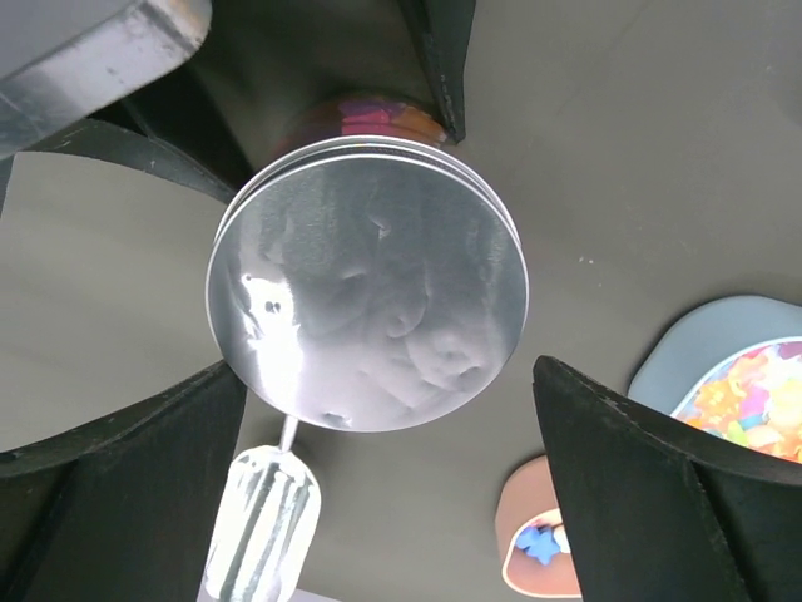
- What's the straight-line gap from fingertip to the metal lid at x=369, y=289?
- 3.8 centimeters
